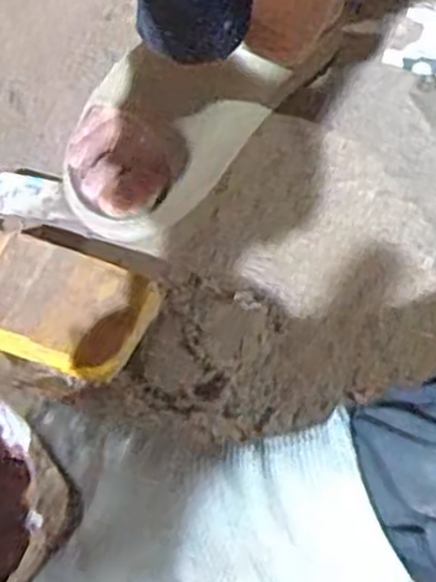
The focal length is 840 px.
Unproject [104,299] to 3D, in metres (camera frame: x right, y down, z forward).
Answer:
(-0.059, 0.004, 0.439)

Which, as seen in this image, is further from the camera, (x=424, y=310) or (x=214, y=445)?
(x=424, y=310)

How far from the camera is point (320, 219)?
0.494 m

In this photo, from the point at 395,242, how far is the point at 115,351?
6.96 inches

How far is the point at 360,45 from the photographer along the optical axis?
57.5cm

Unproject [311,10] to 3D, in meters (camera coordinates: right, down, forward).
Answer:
(0.054, -0.162, 0.469)

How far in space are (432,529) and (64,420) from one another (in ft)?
0.444

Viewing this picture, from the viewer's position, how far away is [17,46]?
1.852 feet

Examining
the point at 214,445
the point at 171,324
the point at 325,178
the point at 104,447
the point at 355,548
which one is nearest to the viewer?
the point at 355,548

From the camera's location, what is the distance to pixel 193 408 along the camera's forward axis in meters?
0.422

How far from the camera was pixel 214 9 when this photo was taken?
0.327 meters

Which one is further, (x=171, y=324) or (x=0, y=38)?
(x=0, y=38)

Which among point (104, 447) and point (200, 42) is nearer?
point (104, 447)

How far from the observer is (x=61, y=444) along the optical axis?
0.305 meters

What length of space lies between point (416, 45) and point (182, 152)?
0.667 feet

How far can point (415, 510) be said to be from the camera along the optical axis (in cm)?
25.0

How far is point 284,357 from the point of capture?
0.450 meters

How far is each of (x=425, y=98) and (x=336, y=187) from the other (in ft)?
0.321

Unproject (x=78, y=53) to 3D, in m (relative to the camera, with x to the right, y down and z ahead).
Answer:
(-0.095, -0.162, 0.559)

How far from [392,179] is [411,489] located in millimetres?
291

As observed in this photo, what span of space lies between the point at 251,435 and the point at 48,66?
0.290 metres

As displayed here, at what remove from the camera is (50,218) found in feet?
1.618

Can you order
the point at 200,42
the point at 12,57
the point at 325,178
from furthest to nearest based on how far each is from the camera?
the point at 12,57, the point at 325,178, the point at 200,42
